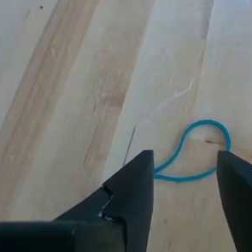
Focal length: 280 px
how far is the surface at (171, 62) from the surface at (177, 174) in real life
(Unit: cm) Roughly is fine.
Approximately 8 cm
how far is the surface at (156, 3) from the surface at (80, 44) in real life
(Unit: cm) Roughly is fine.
Approximately 7 cm
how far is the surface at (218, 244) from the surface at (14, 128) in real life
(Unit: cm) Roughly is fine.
Approximately 14 cm
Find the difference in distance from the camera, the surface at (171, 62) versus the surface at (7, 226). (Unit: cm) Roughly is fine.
Approximately 16 cm
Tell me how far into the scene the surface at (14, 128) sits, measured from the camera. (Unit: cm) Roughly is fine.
Approximately 19 cm
